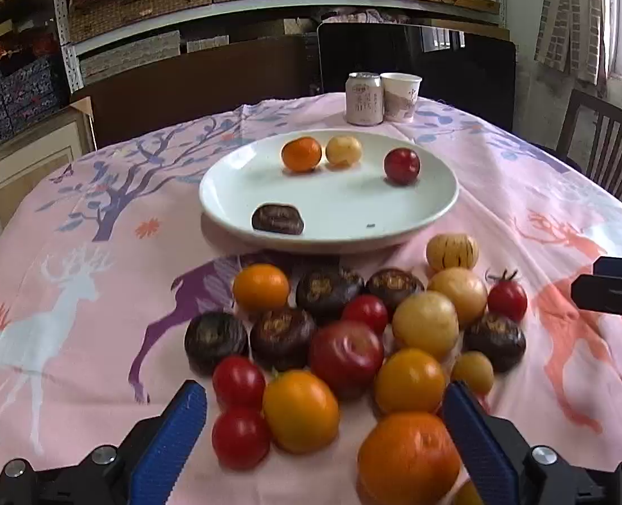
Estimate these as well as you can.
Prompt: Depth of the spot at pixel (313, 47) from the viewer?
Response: That's 116.3 cm.

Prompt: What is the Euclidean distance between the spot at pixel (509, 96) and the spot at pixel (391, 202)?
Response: About 152.6 cm, straight-line.

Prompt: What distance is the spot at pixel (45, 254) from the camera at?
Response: 31.7 cm from the camera.

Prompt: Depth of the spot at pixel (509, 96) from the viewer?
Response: Roughly 135.9 cm.

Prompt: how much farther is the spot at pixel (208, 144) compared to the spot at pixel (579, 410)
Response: Something like 40.4 cm.

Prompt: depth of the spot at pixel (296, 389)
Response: I'd estimate 15.0 cm.

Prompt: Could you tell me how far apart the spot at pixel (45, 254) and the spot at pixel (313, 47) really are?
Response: ~119.5 cm

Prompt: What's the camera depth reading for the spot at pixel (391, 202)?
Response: Depth: 33.8 cm.

